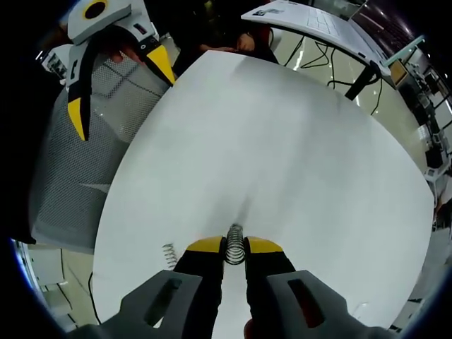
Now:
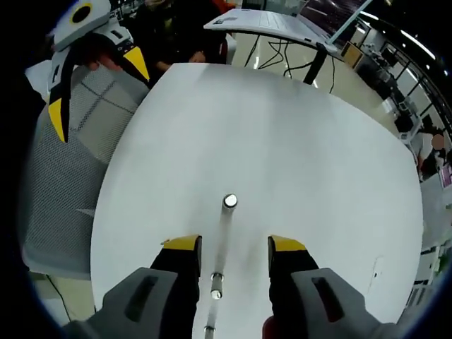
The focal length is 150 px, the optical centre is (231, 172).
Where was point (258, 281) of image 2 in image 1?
[242, 294]
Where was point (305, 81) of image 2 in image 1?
[347, 95]
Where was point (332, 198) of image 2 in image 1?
[340, 234]
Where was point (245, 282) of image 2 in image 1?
[230, 291]
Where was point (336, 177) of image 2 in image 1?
[351, 213]
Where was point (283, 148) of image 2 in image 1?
[307, 171]
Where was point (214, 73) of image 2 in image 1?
[251, 68]
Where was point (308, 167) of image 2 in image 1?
[326, 197]
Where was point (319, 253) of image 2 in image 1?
hidden
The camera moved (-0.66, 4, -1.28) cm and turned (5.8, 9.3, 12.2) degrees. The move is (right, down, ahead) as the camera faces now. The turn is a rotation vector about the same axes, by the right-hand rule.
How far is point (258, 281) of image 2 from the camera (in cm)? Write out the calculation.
Match in image 1: (242, 294)
Lens distortion: too large to triangulate
Depth by eye ≈ 16.2 cm
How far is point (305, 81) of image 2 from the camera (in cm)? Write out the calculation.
Match in image 1: (347, 95)
Lens distortion: too large to triangulate
Depth by eye ≈ 43.4 cm
